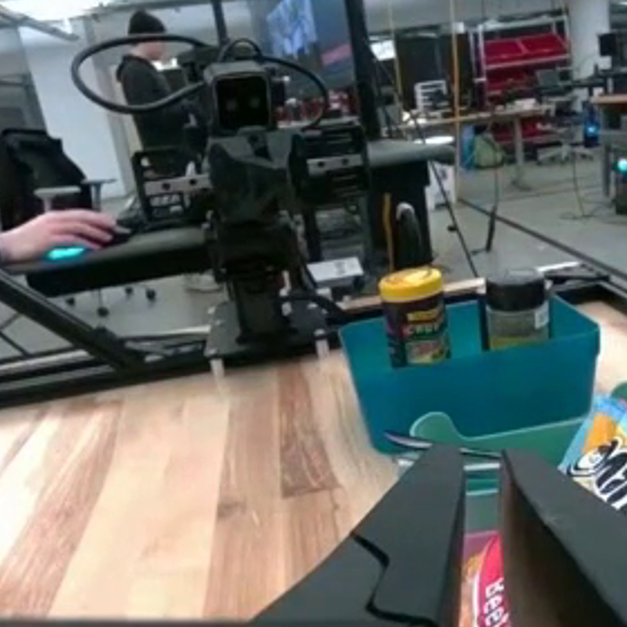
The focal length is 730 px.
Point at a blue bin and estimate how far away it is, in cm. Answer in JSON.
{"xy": [520, 386], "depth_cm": 52.5}
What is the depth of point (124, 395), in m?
0.708
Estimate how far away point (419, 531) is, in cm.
7.6
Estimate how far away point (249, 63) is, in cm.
58.9
